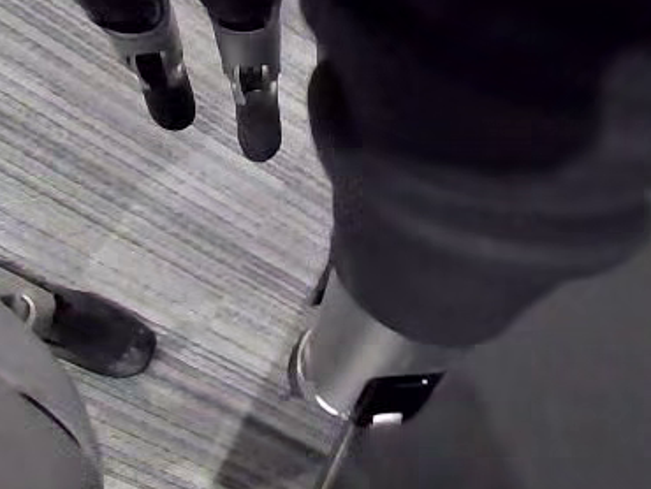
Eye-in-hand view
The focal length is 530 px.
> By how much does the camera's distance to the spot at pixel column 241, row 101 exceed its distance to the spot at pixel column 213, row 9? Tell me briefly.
The spot at pixel column 241, row 101 sits 8.8 cm further back.
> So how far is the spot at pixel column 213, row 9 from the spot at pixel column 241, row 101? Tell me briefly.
Just about 8.8 cm.
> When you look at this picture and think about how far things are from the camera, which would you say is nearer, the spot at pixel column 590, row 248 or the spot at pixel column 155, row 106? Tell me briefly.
the spot at pixel column 590, row 248
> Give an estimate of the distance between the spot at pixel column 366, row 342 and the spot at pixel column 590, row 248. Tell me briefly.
They're about 5.1 cm apart.
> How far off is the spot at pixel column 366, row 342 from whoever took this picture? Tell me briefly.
Somewhere near 10.9 cm.
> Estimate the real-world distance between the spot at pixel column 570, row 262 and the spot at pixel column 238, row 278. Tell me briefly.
53.5 cm or so.
